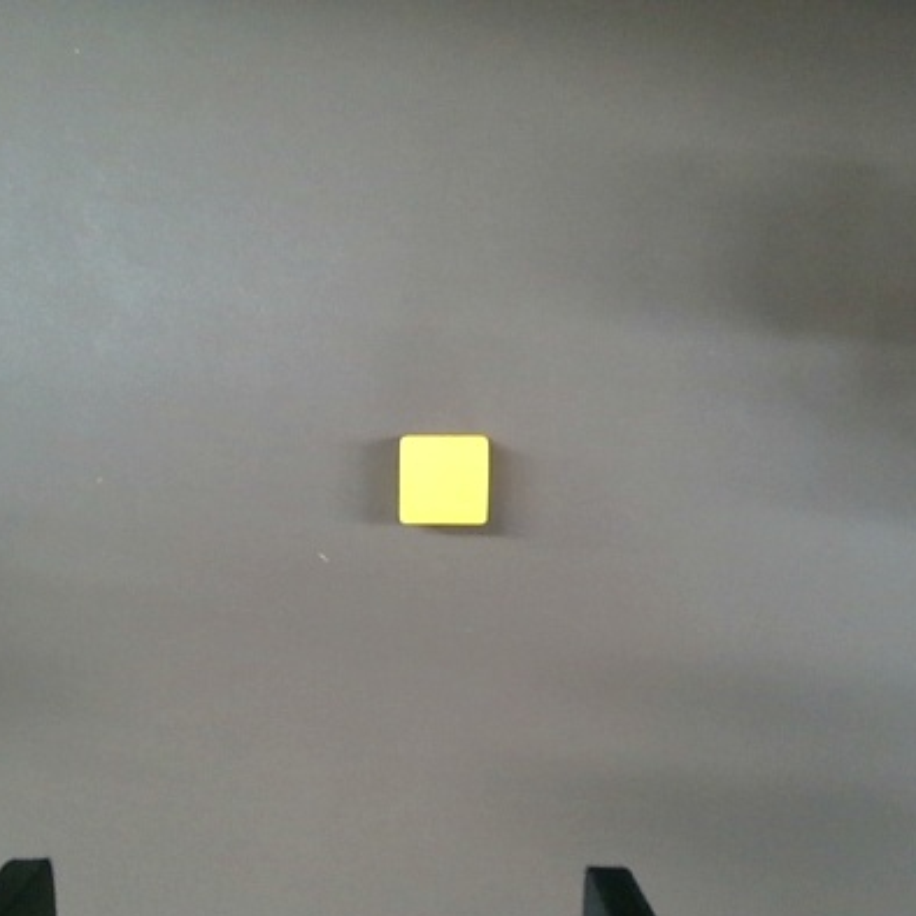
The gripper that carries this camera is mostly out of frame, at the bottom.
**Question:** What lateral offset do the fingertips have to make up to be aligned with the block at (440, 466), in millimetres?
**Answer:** right: 44 mm

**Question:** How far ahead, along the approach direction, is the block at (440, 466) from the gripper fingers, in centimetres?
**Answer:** 35.5 cm

